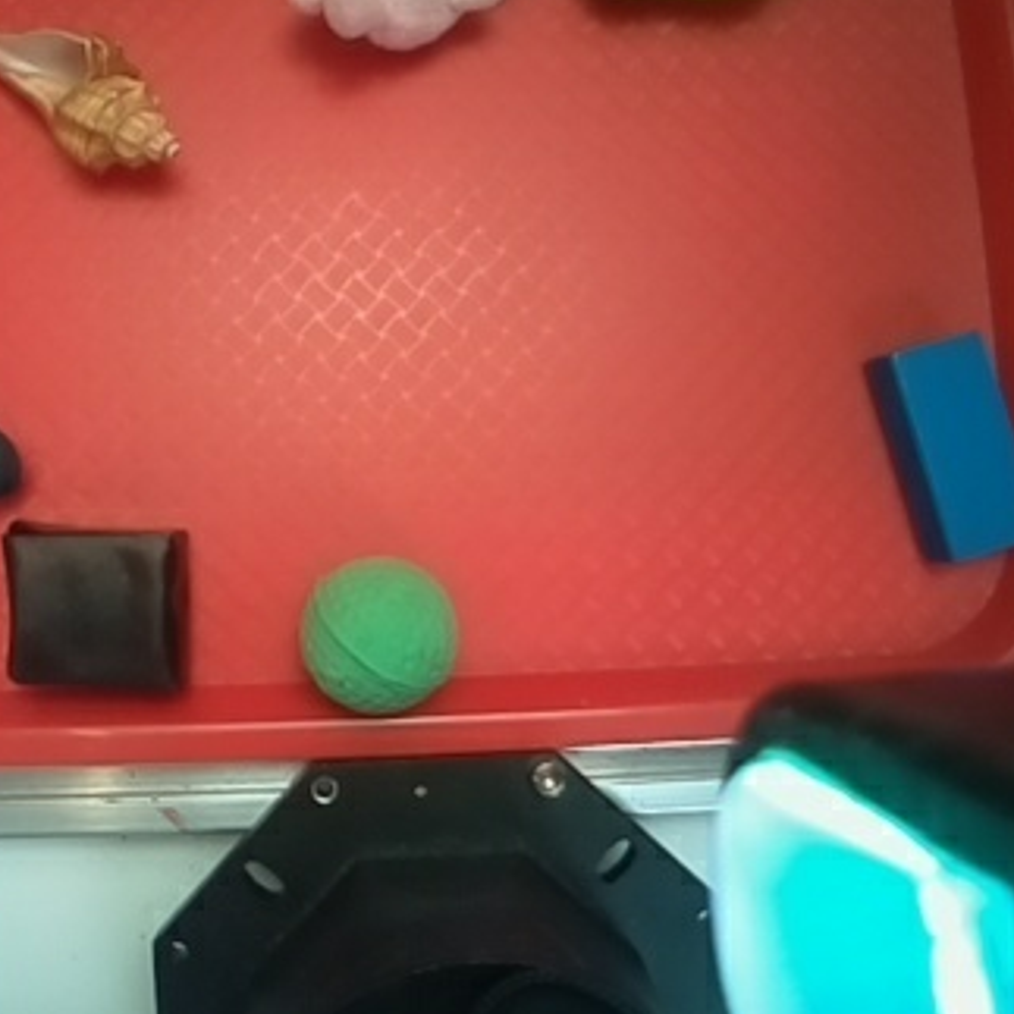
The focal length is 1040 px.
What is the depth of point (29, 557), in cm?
26.5
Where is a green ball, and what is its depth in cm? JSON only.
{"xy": [384, 635], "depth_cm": 25.0}
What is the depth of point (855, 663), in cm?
28.5
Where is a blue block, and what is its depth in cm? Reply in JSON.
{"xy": [959, 447], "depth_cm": 27.9}
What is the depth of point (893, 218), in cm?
29.6
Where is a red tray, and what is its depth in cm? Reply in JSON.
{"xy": [657, 334], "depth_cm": 29.2}
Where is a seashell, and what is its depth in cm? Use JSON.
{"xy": [73, 89], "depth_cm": 27.2}
